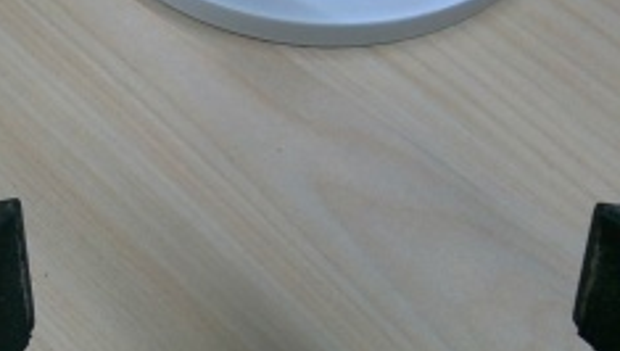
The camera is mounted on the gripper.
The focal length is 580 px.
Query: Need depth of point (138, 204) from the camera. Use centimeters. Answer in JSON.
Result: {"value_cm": 17.4}
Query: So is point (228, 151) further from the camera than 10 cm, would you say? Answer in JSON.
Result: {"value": true}
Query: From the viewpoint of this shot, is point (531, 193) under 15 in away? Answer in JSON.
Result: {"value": true}
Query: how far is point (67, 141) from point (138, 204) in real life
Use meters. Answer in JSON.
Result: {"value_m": 0.032}
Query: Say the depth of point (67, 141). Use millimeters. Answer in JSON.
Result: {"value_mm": 179}
